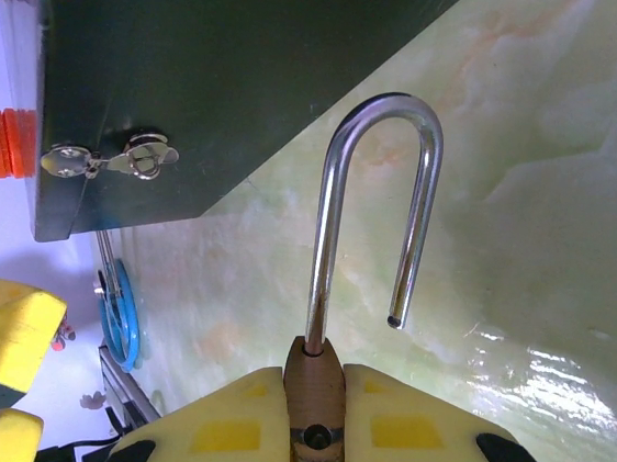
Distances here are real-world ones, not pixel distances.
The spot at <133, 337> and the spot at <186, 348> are 6.1 in apart.
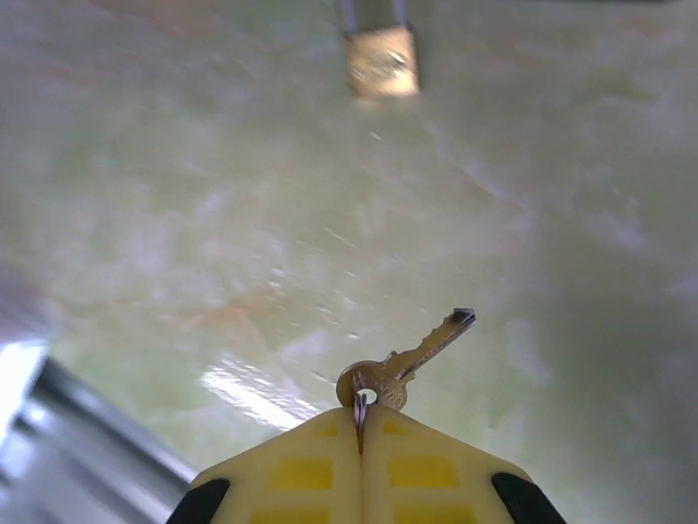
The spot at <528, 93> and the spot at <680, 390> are 4.9 in apart.
